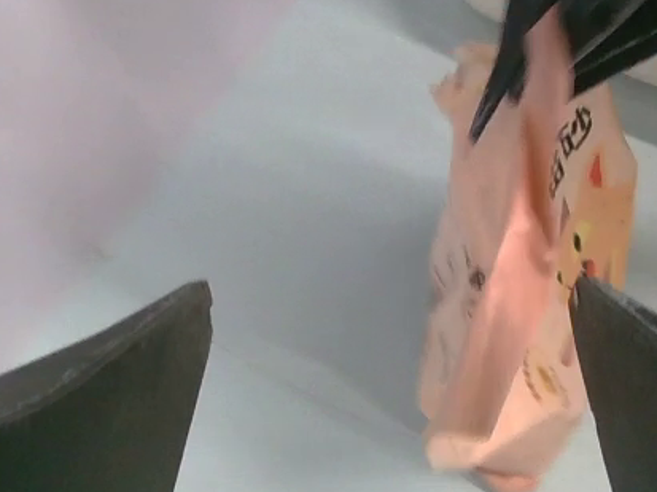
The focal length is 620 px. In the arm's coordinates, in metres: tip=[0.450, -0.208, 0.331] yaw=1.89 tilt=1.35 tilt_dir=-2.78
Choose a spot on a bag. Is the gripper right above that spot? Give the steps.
Bag: at (540, 207)
Where the gripper would land: (492, 439)
Gap right in the image ≈ 0.037 m
Gap up in the image ≈ 0.033 m
Image right, in the arm's axes = (cos(yaw), sin(yaw)) = (cos(1.89), sin(1.89)) = (-0.314, 0.949)
Image up, in the arm's axes = (-sin(yaw), cos(yaw)) = (-0.949, -0.314)
Move = gap right × image right + gap up × image up = 0.037 × (-0.314, 0.949) + 0.033 × (-0.949, -0.314) = (-0.043, 0.025) m
New position = tip + move = (0.450, -0.208) + (-0.043, 0.025) = (0.407, -0.183) m
Distance to move = √((-0.043)² + 0.025²) = 0.050 m
Lined up (within 0.02 m)? 0.050 ≥ 0.02, so no
